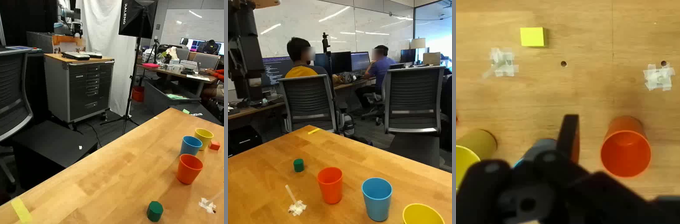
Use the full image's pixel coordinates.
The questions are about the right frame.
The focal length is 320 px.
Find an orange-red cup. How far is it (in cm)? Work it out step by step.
Position in the image: (626, 152)
Opposite edges: (604, 139), (651, 156)
Span in the image = sqrt((651 - 604)^2 + (156 - 139)^2) = 50 px
Real span: about 8.3 cm
Distance = focal length * real span / span in the image = 320 * 8.3 / 50 = 53.1 cm
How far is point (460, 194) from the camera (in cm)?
9.4
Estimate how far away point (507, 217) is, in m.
0.112
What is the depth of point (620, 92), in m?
0.527
